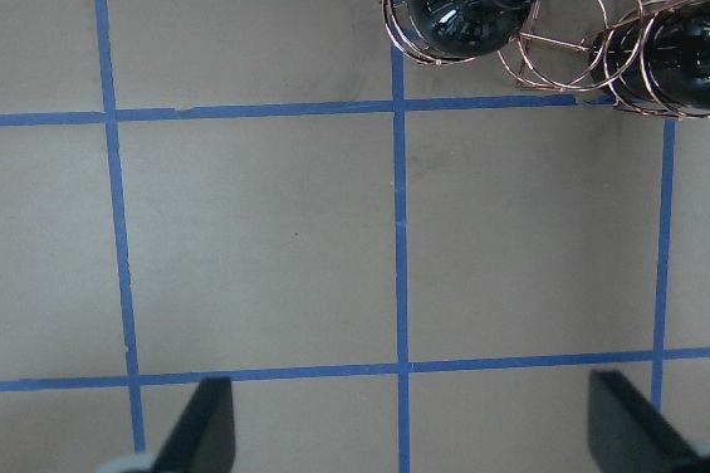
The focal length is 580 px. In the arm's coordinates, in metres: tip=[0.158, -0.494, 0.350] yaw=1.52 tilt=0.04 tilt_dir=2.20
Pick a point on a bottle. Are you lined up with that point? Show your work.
Bottle: pixel (459, 14)
Spot straight below the gripper: (364, 203)
Gap right in the picture ~ 0.049 m
Gap up in the picture ~ 0.129 m
Picture right, in the arm's axes = (cos(yaw), sin(yaw)) = (cos(1.52), sin(1.52)) = (0.051, 0.999)
Picture up, in the arm's axes = (-sin(yaw), cos(yaw)) = (-0.999, 0.051)
Move = gap right * picture right + gap up * picture up = 0.049 * (0.051, 0.999) + 0.129 * (-0.999, 0.051) = (-0.126, 0.056) m
New position = tip + move = (0.158, -0.494) + (-0.126, 0.056) = (0.032, -0.438) m
Length of the move = sqrt((-0.126)**2 + 0.056**2) = 0.138 m
Lined up (within 0.02 m)? 0.138 >= 0.02, so no
